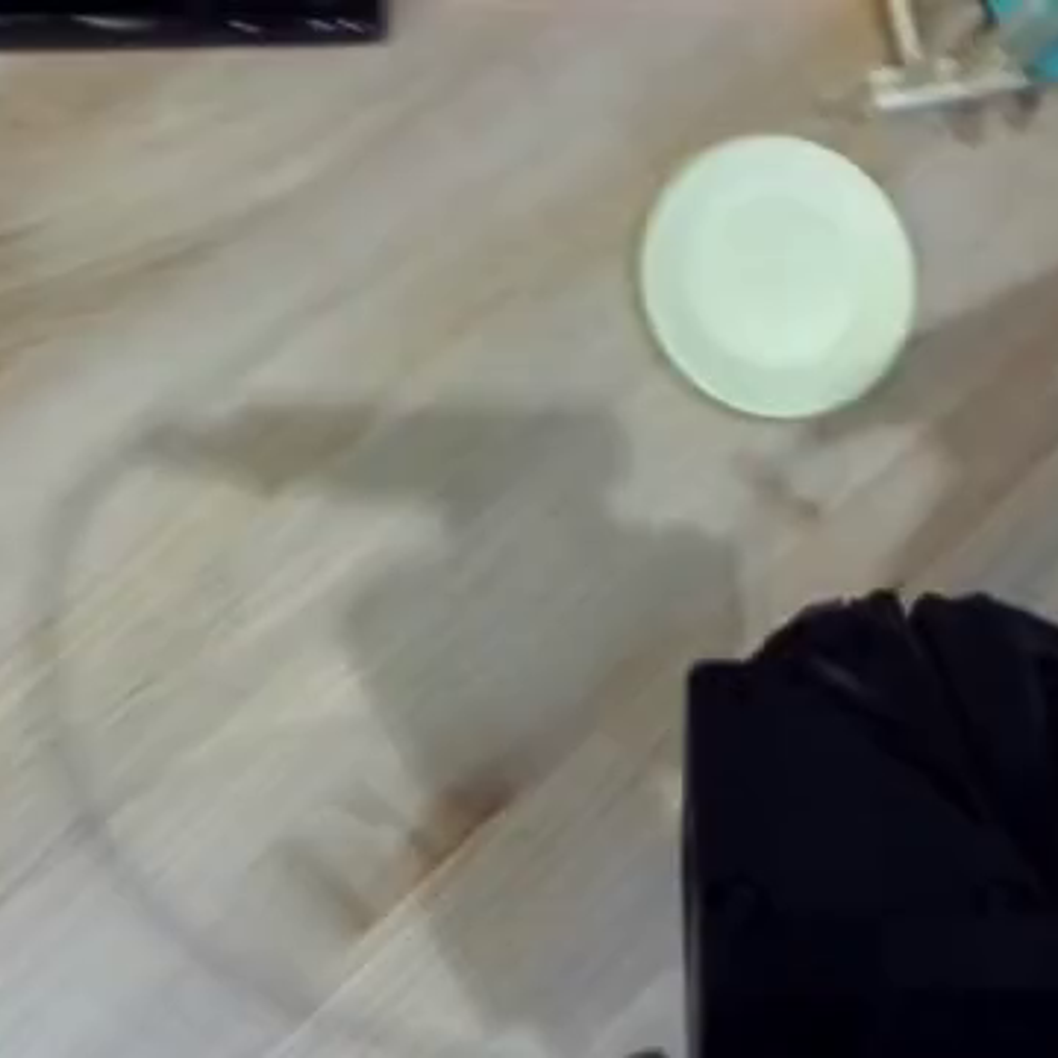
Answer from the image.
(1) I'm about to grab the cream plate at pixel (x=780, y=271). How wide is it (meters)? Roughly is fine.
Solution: 0.12 meters.
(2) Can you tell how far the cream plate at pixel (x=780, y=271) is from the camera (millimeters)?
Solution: 436 millimeters.
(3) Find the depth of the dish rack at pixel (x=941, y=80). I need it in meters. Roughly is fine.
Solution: 0.44 meters.
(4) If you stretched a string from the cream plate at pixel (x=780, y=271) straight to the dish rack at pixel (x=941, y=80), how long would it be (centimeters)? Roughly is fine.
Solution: 11 centimeters.
